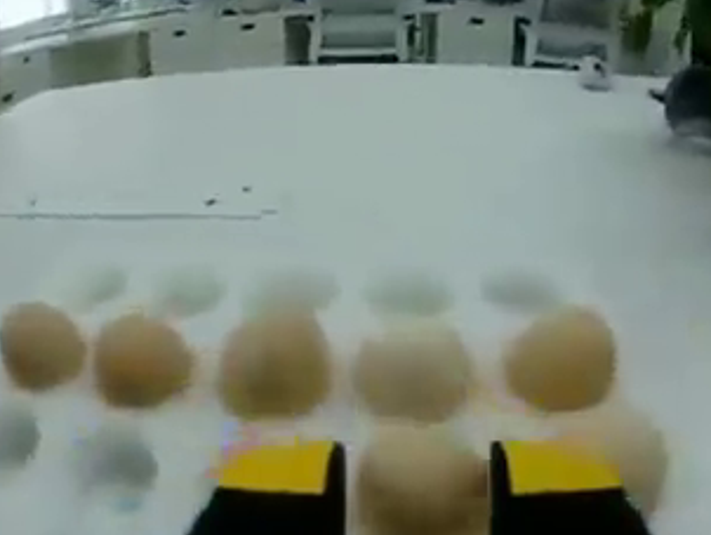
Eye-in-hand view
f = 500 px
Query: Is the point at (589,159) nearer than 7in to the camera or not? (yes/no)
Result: No
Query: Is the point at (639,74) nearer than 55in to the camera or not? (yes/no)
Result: No
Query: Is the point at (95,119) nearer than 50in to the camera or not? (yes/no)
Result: Yes
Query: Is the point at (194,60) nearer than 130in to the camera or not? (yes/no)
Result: Yes
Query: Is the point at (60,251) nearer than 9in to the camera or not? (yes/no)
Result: No
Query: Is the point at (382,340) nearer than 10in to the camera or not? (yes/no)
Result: Yes
